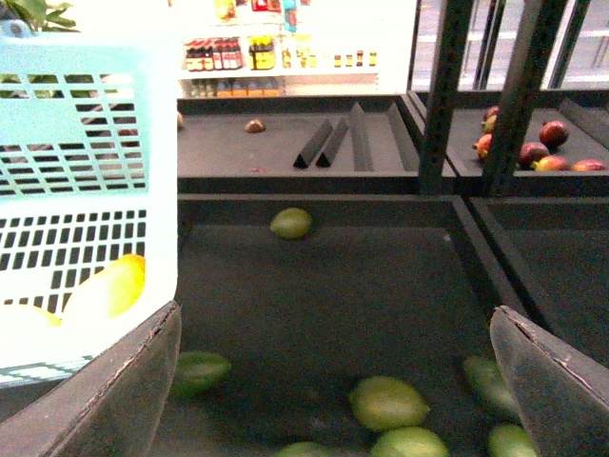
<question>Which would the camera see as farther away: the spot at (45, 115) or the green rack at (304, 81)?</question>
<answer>No green rack in this image</answer>
<question>Looking at this photo, what's the depth of the spot at (393, 389)? Use mm. A rough figure will do. Just the number.</question>
<answer>460</answer>
<question>What's the depth to the spot at (444, 104)? Use mm. A rough figure will do. Just the number.</question>
<answer>752</answer>
